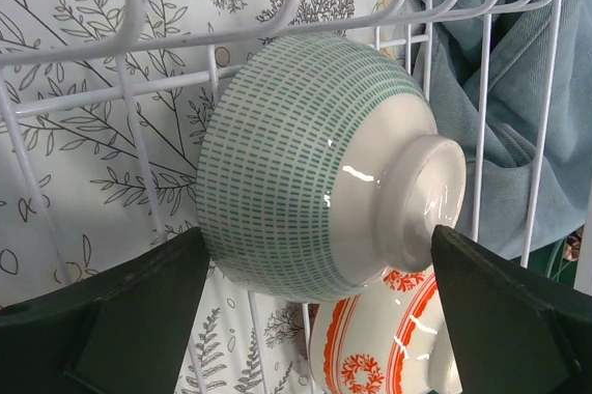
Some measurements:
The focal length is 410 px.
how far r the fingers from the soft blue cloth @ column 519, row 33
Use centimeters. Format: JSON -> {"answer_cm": 16.4}
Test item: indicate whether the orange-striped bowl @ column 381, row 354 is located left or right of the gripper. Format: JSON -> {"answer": "right"}
